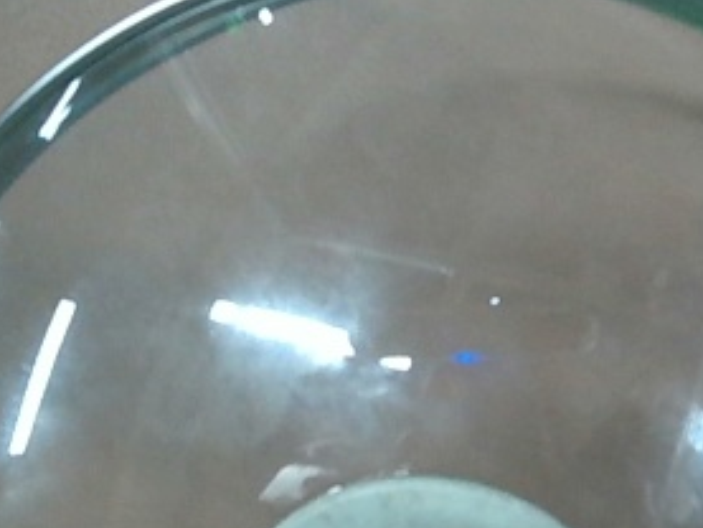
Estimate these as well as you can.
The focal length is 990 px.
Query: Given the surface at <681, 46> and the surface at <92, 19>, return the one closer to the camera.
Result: The surface at <681, 46>.
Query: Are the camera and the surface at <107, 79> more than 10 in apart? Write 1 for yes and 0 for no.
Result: 0
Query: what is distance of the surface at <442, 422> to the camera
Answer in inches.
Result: 11.1 in.
